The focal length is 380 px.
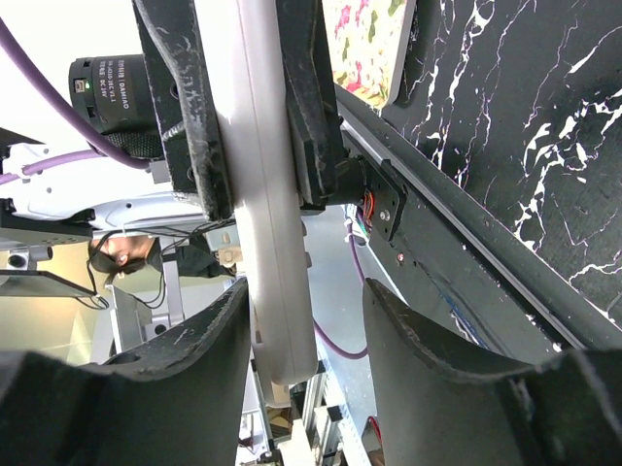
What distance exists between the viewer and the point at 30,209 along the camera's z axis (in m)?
0.333

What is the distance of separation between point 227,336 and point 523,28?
0.299m

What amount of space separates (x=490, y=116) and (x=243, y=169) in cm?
28.3

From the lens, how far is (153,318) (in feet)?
2.666

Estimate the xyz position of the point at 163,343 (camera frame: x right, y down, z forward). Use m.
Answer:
(-0.033, 0.023, 0.084)

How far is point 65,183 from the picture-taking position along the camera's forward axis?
12.65 inches

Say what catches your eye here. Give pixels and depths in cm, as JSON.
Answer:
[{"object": "floral tray", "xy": [374, 45], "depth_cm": 46.3}]

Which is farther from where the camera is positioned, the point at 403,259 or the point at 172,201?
the point at 403,259

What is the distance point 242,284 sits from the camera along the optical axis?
0.131 m

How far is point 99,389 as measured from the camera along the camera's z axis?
44 mm

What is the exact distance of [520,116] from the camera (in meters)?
0.279

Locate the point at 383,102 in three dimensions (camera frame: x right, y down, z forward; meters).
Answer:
(0.080, -0.158, 0.445)

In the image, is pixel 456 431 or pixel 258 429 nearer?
pixel 456 431

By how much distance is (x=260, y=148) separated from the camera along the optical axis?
87mm

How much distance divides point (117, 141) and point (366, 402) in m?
0.550

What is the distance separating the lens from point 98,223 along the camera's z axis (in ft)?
1.362

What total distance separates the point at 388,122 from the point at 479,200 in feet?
0.593

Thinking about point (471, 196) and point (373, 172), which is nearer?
point (471, 196)
